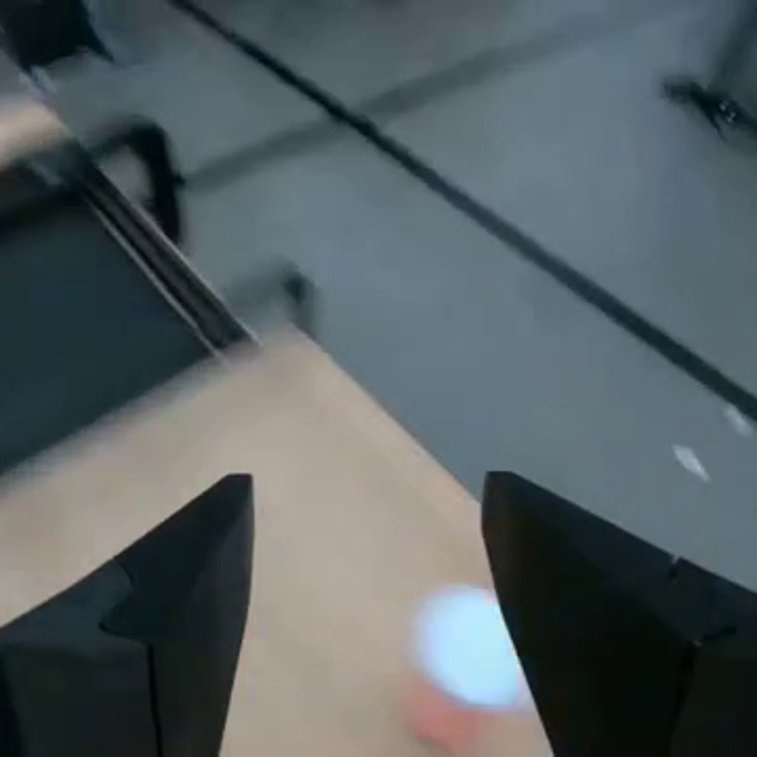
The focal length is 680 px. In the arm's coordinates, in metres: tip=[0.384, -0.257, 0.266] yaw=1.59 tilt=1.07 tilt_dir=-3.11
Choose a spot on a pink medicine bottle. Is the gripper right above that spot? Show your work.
Pink medicine bottle: pixel (465, 652)
Where the gripper would land: (351, 715)
Error right in the image ≈ 0.025 m
Error up in the image ≈ -0.002 m
Image right, in the arm's axes = (cos(yaw), sin(yaw)) = (cos(1.59), sin(1.59)) = (-0.019, 1.000)
Image up, in the arm's axes = (-sin(yaw), cos(yaw)) = (-1.000, -0.019)
Move = error right · image right + error up · image up = 0.025 · (-0.019, 1.000) + (-0.002) · (-1.000, -0.019) = (0.002, 0.025) m
Goal = tip + move = (0.384, -0.257) + (0.002, 0.025) = (0.386, -0.232) m
Length of the move = √(0.002² + 0.025²) = 0.025 m
Lined up (within 0.02 m)? 0.025 ≥ 0.02, so no
